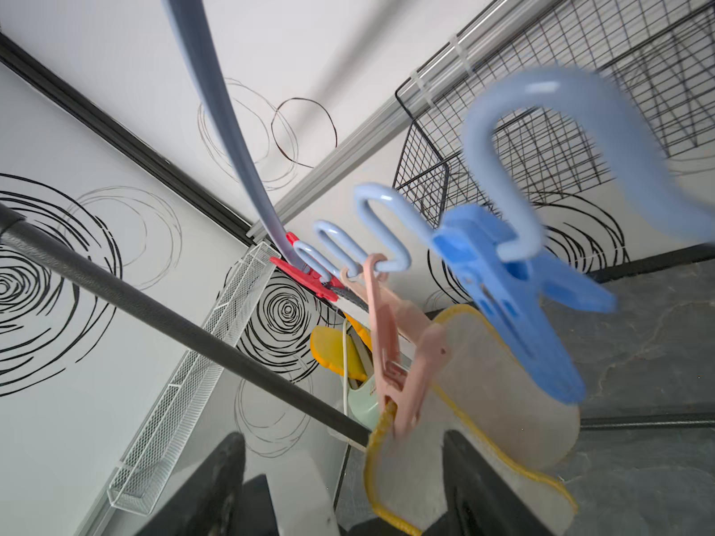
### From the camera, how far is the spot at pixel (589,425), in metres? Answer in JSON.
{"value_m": 0.40}

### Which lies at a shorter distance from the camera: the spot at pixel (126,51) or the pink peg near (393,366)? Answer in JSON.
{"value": "pink peg near (393,366)"}

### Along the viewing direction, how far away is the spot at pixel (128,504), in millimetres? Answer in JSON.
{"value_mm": 400}

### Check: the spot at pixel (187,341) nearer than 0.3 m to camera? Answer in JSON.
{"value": true}

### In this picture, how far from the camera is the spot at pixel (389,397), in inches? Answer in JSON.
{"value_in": 5}

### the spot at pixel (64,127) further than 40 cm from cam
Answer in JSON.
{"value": true}

